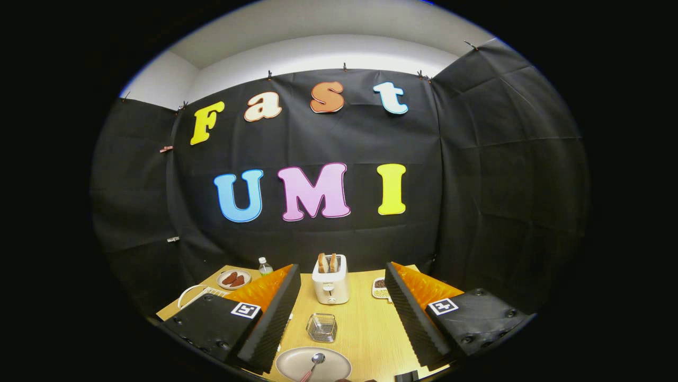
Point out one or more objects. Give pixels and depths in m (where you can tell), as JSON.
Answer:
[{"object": "spoon", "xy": [316, 360]}, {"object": "small tray", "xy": [379, 291], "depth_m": 0.594}, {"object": "small wire basket", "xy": [321, 327]}, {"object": "bottle", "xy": [265, 265], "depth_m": 0.587}, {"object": "dish rack", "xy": [197, 295]}, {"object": "toaster", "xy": [330, 281], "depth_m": 0.516}]

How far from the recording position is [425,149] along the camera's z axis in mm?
901

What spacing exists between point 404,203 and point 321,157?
1.698 ft

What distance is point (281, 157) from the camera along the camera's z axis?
2.685 feet

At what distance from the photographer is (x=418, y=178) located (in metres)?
0.90

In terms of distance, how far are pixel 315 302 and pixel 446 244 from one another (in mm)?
824

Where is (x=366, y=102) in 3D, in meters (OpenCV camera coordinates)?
(0.131, -0.635, 0.854)

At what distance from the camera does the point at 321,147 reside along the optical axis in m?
0.84

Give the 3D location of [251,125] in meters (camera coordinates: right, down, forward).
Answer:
(-0.515, -0.464, 0.789)

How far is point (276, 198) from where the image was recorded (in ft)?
2.71

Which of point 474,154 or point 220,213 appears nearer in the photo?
point 474,154

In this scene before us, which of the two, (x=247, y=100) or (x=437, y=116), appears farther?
(x=437, y=116)

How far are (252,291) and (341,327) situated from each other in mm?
528

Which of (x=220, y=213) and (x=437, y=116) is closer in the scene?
(x=220, y=213)

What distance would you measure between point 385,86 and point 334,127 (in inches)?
19.72

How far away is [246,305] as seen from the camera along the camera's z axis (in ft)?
0.20

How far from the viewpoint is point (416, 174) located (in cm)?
90.0

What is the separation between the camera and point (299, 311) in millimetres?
496
